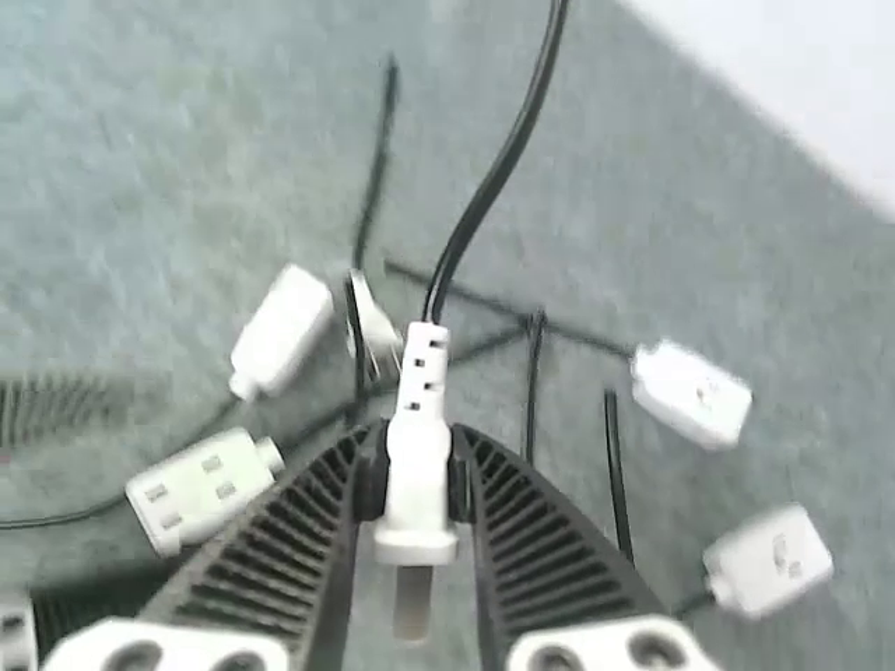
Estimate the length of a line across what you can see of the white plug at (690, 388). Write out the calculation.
Physical size ≈ 3.8 cm
Endpoints: (670, 424), (707, 360)
Apparent size = √((707 - 670)² + (424 - 360)²) = 74 px
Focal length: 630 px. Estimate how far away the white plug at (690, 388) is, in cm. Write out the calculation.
Distance from the camera = focal length × physical size / apparent size = 630 × 3.8 / 74 = 32.4 cm
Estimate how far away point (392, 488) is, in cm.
11.6
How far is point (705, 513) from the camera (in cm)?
30.4
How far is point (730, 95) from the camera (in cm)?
38.0
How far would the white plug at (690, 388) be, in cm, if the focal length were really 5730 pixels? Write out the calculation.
Distance from the camera = focal length × physical size / apparent size = 5730 × 3.8 / 74 = 294.2 cm
